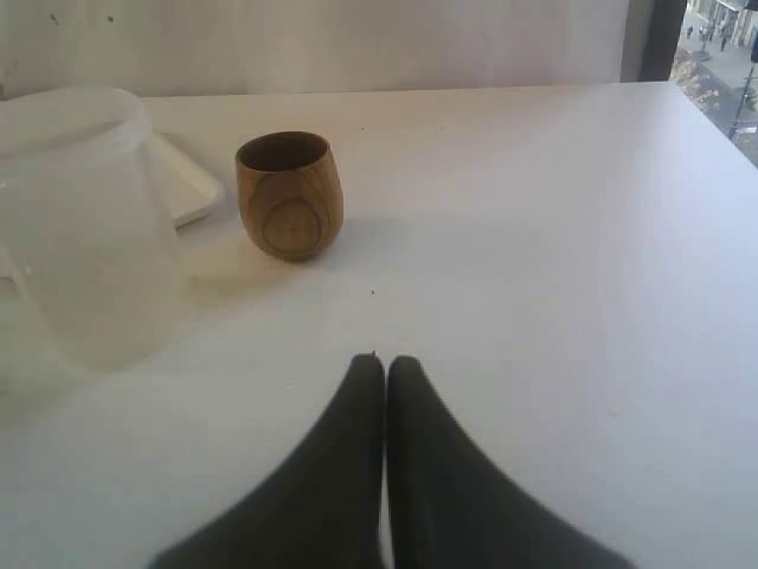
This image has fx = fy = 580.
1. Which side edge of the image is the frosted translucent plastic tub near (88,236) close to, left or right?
left
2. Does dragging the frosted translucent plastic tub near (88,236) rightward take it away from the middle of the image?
no
